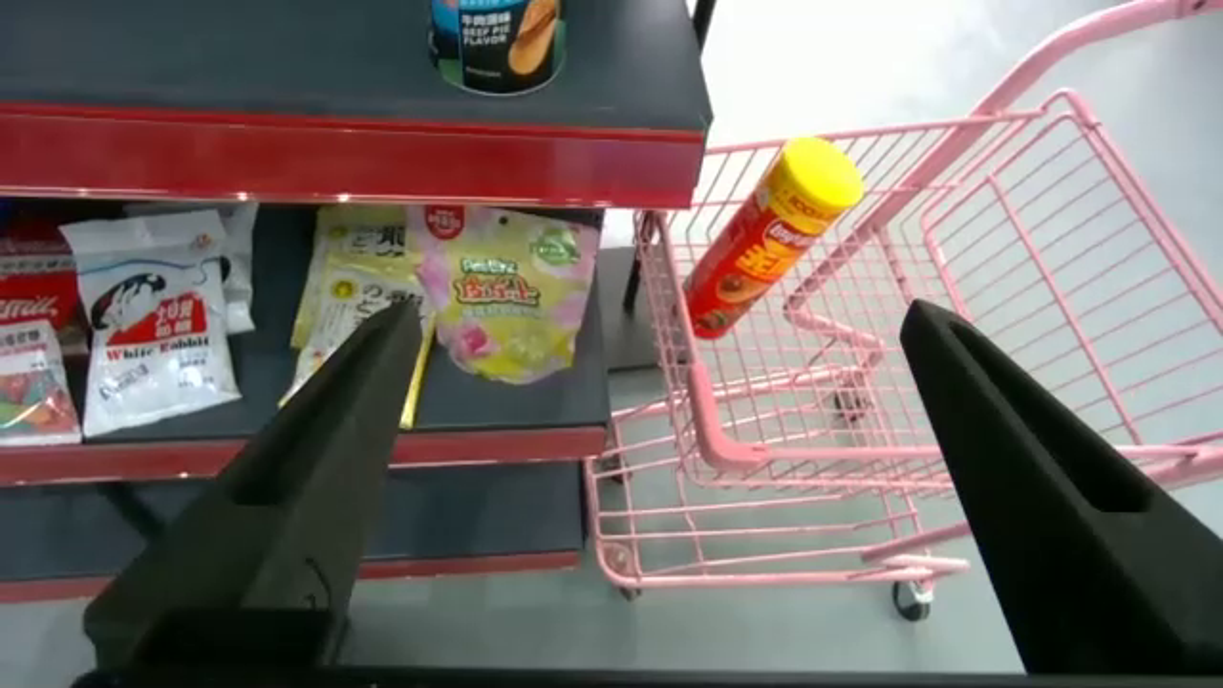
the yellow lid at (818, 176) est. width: 7 cm
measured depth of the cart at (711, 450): 45 cm
